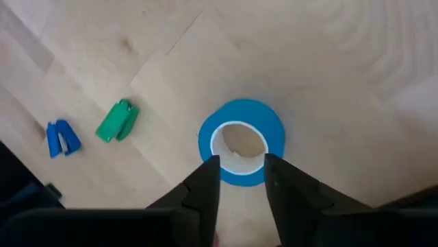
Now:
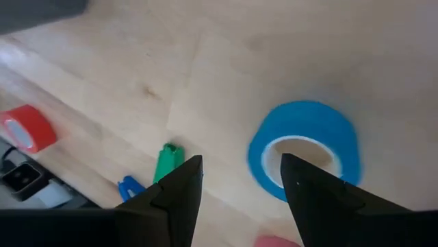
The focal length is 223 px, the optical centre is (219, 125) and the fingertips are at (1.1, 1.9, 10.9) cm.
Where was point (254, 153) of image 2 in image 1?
[205, 130]
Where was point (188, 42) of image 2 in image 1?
[186, 17]
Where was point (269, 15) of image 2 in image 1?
[256, 24]
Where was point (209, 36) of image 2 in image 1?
[206, 20]
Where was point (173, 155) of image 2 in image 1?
[128, 112]
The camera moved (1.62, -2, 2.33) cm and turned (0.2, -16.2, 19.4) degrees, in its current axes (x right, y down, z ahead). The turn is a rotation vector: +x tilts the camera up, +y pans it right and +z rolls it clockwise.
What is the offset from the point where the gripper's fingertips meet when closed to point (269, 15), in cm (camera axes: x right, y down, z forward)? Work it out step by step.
In image 1: (256, 24)
Lens distortion: small
With the camera's turn undone = (256, 24) rotated by (-0.2, 16.2, -19.4) degrees = (285, 0)
Parallax in x = 285 − 269 = 16 px
Pixels from centre = 285 − 219 = 66 px
Depth = (focal length × move right − pixels from centre × move ahead) / parallax = (223 × 1.62 − 66 × 2.33) / 16 = (361.26 − 153.78) / 16 = 207.48 / 16 = 13.0 cm
Right of the camera = (x − centre x) × depth / focal length = (269 − 219) × 13.0 / 223 = 2.9 cm
Down from the camera = (y − centre y) × depth / focal length = (15 − 125) × 13.0 / 223 = -6.4 cm
From the fingertips = (right, down, depth) − fingertips = (2.9, -6.4, 13.0) − (1.1, 1.9, 10.9) = (1.8, -8.3, 2.1) cm
Would the fingertips close on that exact spot? no
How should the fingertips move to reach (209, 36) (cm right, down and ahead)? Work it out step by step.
In image 1: (206, 20)
Lens distortion: small
With the camera's turn undone = (206, 20) rotated by (-0.2, 16.2, -19.4) degrees = (234, 20)
Parallax in x = 234 − 209 = 25 px
Pixels from centre = 234 − 219 = 15 px
Depth = (focal length × move right − pixels from centre × move ahead) / parallax = (223 × 1.62 − 15 × 2.33) / 25 = (361.26 − 34.95) / 25 = 326.31 / 25 = 13.1 cm
Right of the camera = (x − centre x) × depth / focal length = (209 − 219) × 13.1 / 223 = -0.6 cm
Down from the camera = (y − centre y) × depth / focal length = (36 − 125) × 13.1 / 223 = -5.2 cm
From the fingertips = (right, down, depth) − fingertips = (-0.6, -5.2, 13.1) − (1.1, 1.9, 10.9) = (-1.7, -7.1, 2.2) cm
Would the fingertips close on that exact spot? no
